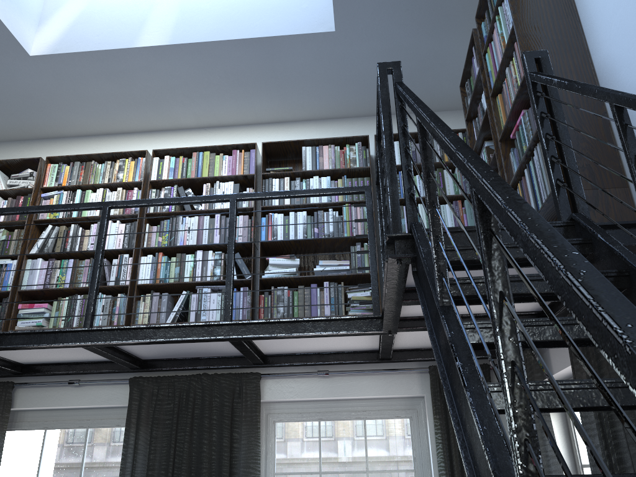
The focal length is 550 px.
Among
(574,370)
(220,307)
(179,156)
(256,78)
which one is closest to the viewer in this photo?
(574,370)

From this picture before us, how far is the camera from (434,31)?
387 cm

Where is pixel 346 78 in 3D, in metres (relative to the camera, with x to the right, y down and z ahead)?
(0.22, -1.08, 4.31)

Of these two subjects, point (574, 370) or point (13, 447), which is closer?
point (574, 370)

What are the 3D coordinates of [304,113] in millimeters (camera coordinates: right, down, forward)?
(-120, -882, 4710)

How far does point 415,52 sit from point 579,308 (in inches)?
150

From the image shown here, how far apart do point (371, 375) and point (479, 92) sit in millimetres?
2029

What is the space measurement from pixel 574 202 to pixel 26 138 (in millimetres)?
4653

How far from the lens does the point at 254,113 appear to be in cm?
469

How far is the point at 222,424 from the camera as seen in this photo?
3.69m

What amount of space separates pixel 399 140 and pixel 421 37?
1.99 meters

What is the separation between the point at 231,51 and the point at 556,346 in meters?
3.25

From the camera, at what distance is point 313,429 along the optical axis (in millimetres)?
3868

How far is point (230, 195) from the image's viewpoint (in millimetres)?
3486

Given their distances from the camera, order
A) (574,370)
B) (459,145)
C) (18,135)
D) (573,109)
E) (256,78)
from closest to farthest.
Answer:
1. (459,145)
2. (573,109)
3. (574,370)
4. (256,78)
5. (18,135)

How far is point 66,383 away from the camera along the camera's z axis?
3.93 metres

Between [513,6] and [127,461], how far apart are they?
3.57m

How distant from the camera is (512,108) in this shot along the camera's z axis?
262 centimetres

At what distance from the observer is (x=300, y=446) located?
151 inches

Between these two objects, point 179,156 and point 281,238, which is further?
point 179,156

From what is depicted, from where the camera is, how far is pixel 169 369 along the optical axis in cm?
391

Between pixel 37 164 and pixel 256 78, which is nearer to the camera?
pixel 256 78

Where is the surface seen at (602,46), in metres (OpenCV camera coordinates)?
(1.18, -0.71, 2.28)
